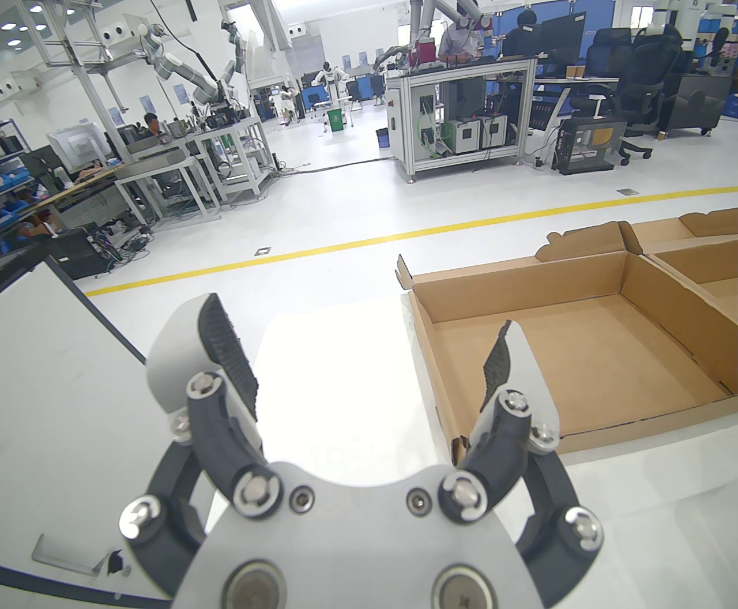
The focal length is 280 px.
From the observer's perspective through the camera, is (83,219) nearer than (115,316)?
No

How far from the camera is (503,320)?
0.394 metres

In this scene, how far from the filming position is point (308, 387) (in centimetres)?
36.5

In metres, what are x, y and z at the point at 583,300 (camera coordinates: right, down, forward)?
(0.329, -0.011, 0.393)

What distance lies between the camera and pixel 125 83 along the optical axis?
3815 mm

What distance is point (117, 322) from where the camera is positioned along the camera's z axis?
71.68 inches

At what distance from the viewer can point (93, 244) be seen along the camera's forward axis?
92.22 inches

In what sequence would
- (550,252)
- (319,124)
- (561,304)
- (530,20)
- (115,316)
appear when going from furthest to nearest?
1. (319,124)
2. (530,20)
3. (115,316)
4. (550,252)
5. (561,304)

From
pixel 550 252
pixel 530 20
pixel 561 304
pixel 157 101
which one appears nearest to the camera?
pixel 561 304

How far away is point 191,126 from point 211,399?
4.312m

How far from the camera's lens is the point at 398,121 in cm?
269.8

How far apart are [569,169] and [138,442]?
11.004 feet

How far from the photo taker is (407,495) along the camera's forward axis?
61mm

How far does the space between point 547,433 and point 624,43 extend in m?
4.802

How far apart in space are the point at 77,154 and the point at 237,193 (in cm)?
167.7

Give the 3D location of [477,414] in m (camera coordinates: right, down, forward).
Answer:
(0.129, 0.116, 0.298)

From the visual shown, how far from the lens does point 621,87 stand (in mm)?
2520

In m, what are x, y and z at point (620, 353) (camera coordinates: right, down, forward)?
(0.317, 0.055, 0.317)

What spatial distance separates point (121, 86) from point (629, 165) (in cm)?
658.4

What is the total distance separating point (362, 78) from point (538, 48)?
4.455 meters

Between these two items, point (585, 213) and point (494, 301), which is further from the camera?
point (585, 213)

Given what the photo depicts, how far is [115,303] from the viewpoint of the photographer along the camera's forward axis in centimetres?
201.9

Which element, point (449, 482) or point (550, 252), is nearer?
point (449, 482)
